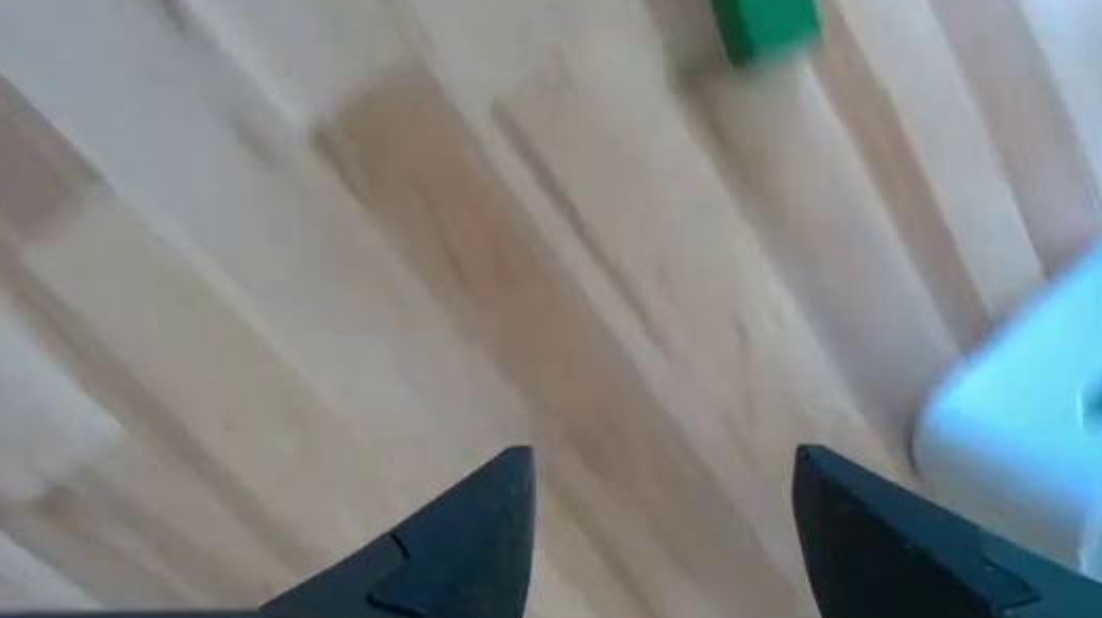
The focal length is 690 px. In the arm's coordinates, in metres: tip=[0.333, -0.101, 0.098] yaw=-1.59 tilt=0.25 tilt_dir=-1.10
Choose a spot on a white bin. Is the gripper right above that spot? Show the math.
White bin: at (1092, 440)
Going straight down, the gripper lands at: (562, 334)
Gap right in the picture ≈ 0.141 m
Gap up in the picture ≈ -0.023 m
Picture right, in the arm's axes = (cos(yaw), sin(yaw)) = (cos(-1.59), sin(-1.59)) = (-0.019, -1.000)
Picture up, in the arm's axes = (-sin(yaw), cos(yaw)) = (1.000, -0.019)
Move = gap right × picture right + gap up × picture up = 0.141 × (-0.019, -1.000) + (-0.023) × (1.000, -0.019) = (-0.026, -0.141) m
New position = tip + move = (0.333, -0.101) + (-0.026, -0.141) = (0.307, -0.242) m
Distance to move = √((-0.026)² + (-0.141)²) = 0.143 m
Lined up (within 0.02 m)? 0.143 ≥ 0.02, so no
